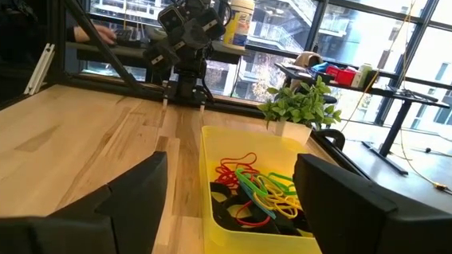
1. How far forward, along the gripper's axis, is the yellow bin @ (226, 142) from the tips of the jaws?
Roughly 335 mm.
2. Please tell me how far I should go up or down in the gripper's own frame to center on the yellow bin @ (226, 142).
Down 158 mm.
